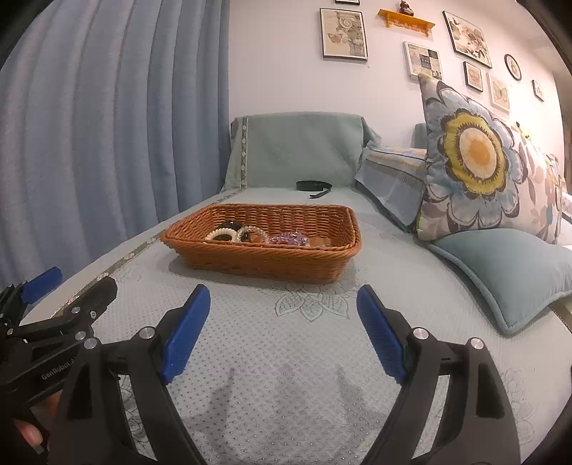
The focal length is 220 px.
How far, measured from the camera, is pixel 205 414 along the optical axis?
116 mm

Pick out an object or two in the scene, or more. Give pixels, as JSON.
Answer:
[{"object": "plain teal cushion", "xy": [507, 275]}, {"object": "big floral cushion", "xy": [475, 157]}]

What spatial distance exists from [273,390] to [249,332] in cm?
7.2

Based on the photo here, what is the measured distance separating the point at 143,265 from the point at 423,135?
1521mm

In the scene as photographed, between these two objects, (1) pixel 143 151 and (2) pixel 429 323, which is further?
(1) pixel 143 151

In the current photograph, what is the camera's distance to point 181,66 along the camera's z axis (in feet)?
2.27

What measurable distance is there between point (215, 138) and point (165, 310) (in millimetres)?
1187

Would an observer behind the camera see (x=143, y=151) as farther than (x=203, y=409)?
Yes

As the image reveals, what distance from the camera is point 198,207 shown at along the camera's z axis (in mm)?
810

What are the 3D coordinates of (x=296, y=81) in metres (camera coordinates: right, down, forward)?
(0.079, -0.975, 1.176)

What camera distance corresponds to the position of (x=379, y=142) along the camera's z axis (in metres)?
1.19

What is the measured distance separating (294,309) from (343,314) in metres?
0.06

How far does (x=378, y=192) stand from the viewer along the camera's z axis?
78.1cm

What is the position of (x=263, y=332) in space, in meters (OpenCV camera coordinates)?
(-0.021, 0.100, 0.205)

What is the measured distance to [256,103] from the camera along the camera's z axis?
4.128 ft

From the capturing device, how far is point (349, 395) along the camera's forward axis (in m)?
0.13

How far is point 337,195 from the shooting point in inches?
35.29

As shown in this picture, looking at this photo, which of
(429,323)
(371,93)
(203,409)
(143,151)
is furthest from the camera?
(371,93)
